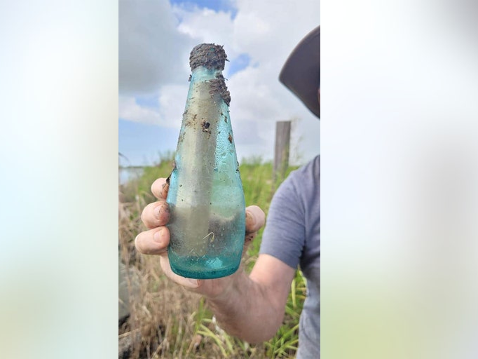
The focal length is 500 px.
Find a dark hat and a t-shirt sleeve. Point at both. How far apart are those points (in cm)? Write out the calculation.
Dark hat: pixel (304, 71), depth ≈ 109.4 cm
T-shirt sleeve: pixel (284, 226), depth ≈ 111.7 cm
Gap across the image ≈ 34.0 cm
Depth gap = 111.7 - 109.4 = 2.3 cm
Distance = √(gap across the image² + depth gap²) = √(34.0² + 2.3²) = 34.1 cm
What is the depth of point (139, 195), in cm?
112.8
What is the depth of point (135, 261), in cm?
113.2
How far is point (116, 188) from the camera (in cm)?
111.4
